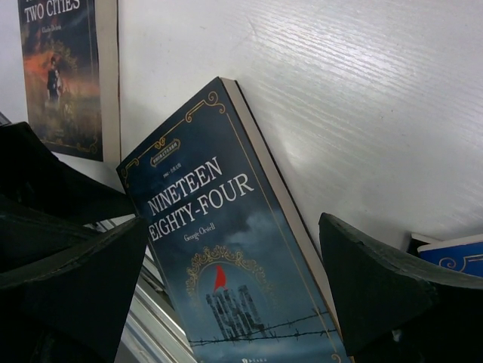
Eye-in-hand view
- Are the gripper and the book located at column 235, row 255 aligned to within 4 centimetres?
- no
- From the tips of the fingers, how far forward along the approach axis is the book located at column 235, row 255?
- Close to 1.5 centimetres.
